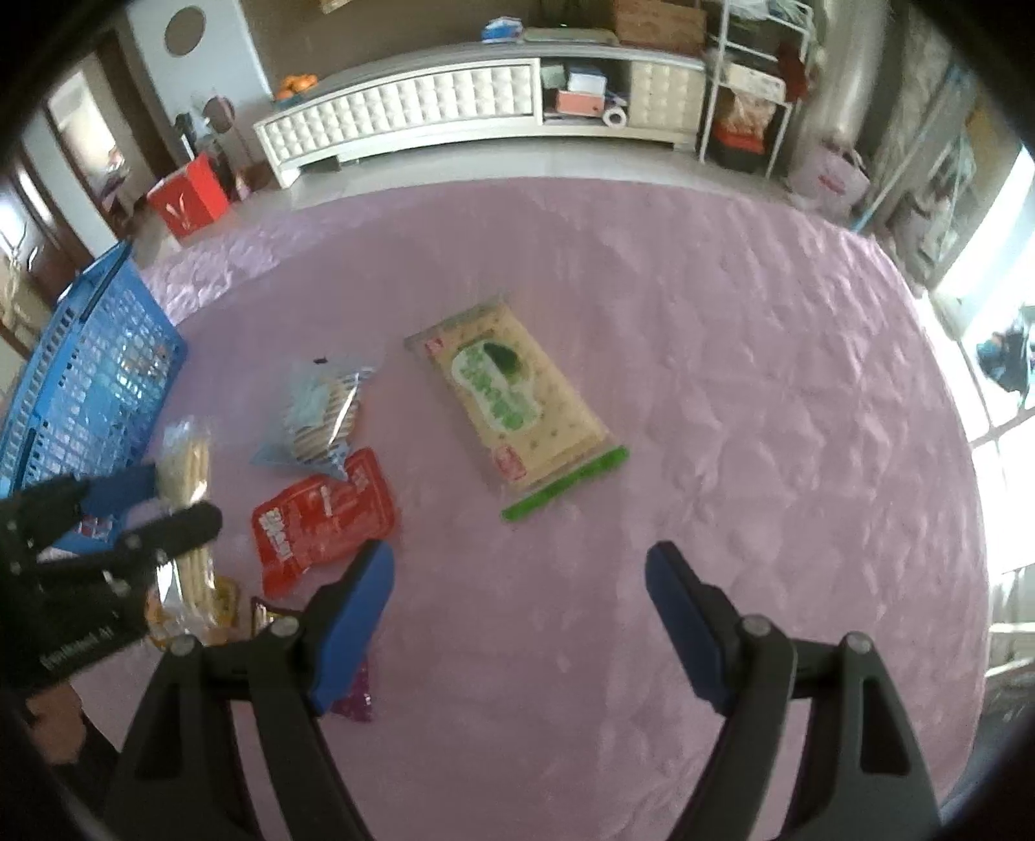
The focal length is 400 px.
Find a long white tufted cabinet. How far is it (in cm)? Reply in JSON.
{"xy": [414, 109], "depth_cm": 101.1}
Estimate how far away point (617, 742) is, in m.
0.138
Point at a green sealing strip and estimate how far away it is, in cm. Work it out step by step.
Position in the image: (567, 484)
Opposite edges: (502, 518), (628, 450)
Span in pixels = √((628 - 502)² + (518 - 450)²) = 143 px
Actual span ≈ 7.0 cm
Distance = focal length · actual span / span in pixels = 400 · 7.0 / 143 = 19.6 cm
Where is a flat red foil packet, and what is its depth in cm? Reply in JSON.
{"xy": [321, 521], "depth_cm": 19.0}
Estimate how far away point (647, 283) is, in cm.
24.4
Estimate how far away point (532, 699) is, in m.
0.151
